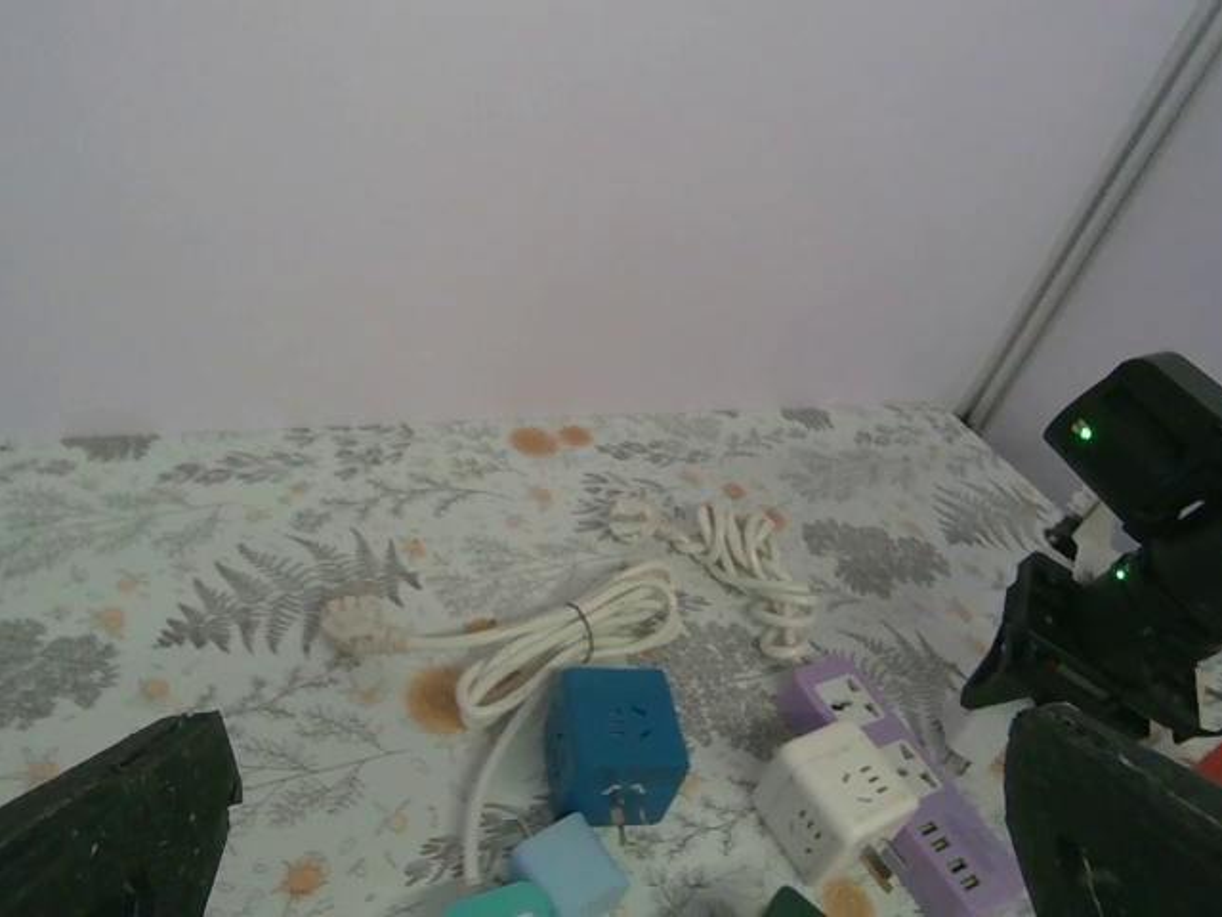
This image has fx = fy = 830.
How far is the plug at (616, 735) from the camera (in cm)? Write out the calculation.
True span ~ 7.7 cm
Edges: (616, 669), (616, 826)
Span in the image = 826 - 669 = 157 px
Depth = focal length * true span / span in the image = 830 * 7.7 / 157 = 40.7 cm
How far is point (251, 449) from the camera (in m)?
0.601
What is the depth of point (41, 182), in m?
0.463
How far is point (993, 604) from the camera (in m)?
0.664
